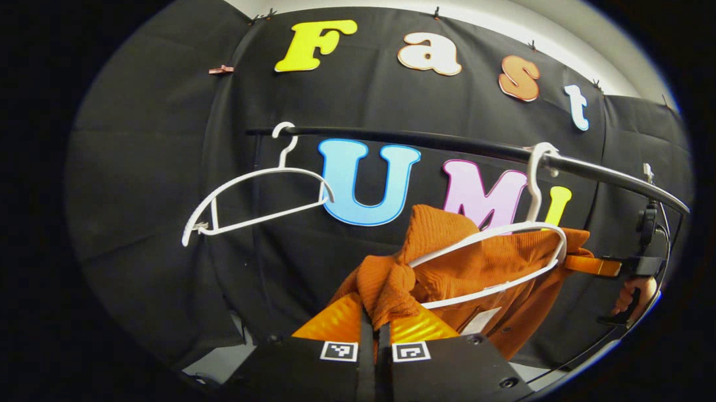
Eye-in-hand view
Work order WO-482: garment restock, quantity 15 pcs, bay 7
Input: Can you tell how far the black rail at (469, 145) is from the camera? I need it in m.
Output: 0.183m or so.
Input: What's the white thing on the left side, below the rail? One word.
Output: Hanger
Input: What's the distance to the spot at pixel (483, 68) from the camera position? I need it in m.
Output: 0.532m or so.
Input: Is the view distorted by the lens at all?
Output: Yes, it's a strong fisheye view with dark, vignetted corners.
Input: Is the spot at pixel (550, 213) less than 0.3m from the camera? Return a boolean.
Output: False
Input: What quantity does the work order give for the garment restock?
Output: The work order gives a quantity of 15 pcs.
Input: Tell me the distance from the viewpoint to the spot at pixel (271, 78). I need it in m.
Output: It's 0.626m away.
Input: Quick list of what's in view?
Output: A clothes rail, white hangers, an orange garment, colourful letters on a black backdrop, gripper fingers with square markers, and part of a hand at the right.
